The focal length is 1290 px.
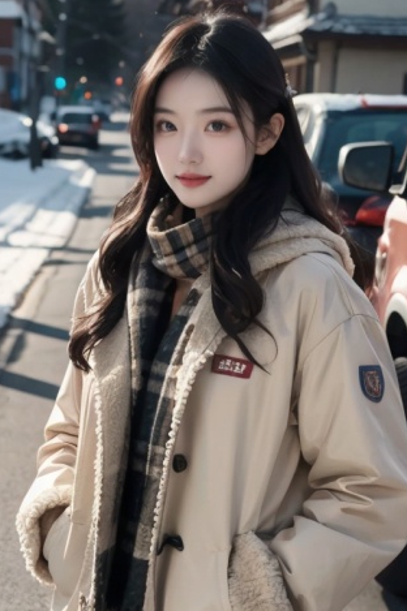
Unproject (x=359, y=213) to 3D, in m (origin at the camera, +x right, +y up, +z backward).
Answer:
(0.98, 0.58, -8.11)

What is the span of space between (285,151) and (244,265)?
0.95 ft

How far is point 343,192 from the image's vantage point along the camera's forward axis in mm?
8777

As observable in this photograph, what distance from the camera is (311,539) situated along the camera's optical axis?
6.92ft

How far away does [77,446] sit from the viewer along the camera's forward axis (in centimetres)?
250

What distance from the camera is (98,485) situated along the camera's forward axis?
2224mm

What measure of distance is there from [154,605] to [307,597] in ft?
0.85

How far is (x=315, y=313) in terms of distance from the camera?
85.4 inches

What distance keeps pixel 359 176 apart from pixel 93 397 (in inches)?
120

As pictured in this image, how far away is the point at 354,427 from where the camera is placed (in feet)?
7.02

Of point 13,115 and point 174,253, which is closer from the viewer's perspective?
point 174,253

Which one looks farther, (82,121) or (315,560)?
(82,121)

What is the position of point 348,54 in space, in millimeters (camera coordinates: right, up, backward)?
(3689, 6383, -32769)

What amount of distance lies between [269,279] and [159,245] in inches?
8.7

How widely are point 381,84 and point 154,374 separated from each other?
31903mm

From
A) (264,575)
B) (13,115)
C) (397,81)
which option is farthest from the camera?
(13,115)

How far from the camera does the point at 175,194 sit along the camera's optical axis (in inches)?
96.7

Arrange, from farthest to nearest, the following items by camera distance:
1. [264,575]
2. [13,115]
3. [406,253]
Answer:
[13,115], [406,253], [264,575]

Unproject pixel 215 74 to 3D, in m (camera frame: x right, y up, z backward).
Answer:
(0.02, 0.40, -2.24)

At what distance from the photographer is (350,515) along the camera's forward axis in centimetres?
215

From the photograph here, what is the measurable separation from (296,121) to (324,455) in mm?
628

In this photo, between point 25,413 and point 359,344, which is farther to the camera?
point 25,413

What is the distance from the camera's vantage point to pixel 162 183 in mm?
2515
